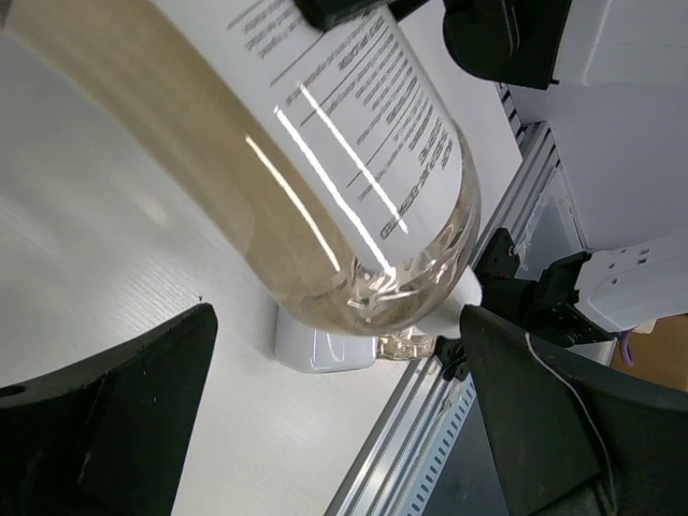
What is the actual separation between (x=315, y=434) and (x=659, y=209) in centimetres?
63.7

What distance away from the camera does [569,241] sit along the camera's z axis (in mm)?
708

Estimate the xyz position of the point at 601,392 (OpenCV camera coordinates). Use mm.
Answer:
(46, 23, 74)

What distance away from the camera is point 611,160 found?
0.628 meters

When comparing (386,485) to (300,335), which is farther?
(386,485)

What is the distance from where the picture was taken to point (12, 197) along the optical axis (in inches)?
8.35

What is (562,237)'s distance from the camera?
68.9cm

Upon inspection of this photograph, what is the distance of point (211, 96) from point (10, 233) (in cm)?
19.1

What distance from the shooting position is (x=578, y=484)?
0.252 feet

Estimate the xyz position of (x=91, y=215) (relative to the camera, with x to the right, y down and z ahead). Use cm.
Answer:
(-14.4, -2.6, 23.6)

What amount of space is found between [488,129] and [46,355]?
50.2 centimetres

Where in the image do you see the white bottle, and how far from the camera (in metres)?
(323, 346), 0.298 metres

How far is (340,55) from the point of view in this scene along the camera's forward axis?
92 millimetres

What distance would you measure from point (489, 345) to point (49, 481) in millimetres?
107

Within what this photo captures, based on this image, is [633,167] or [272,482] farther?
[633,167]

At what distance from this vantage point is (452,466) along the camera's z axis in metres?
0.500

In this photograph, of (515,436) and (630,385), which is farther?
(515,436)

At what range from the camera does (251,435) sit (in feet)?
1.032
